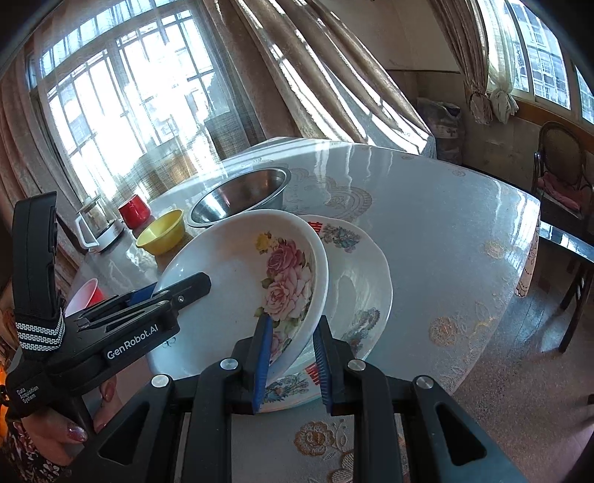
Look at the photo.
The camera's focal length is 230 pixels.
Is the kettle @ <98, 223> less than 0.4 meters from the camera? no
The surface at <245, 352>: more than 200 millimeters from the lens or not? no
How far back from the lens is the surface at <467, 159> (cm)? approx. 143.8 centimeters
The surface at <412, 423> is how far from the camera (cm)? approx. 5.2 centimeters
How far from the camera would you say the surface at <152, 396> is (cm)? approx. 5.5 centimeters
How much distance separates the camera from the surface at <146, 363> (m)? approx. 0.200 meters
